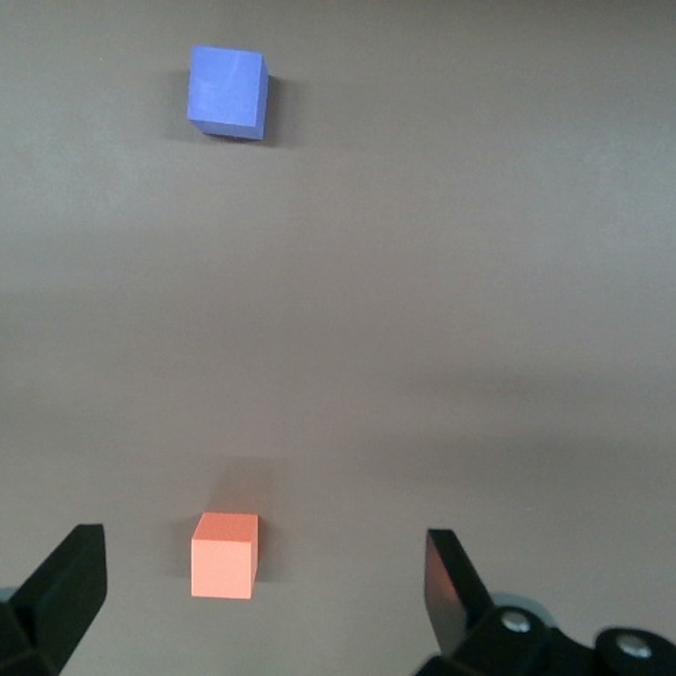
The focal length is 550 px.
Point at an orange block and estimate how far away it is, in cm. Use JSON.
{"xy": [227, 554], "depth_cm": 53.0}
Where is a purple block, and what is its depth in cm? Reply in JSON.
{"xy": [227, 92], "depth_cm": 45.2}
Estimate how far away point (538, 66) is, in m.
0.505
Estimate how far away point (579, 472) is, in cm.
56.8
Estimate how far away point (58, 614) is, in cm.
12.1
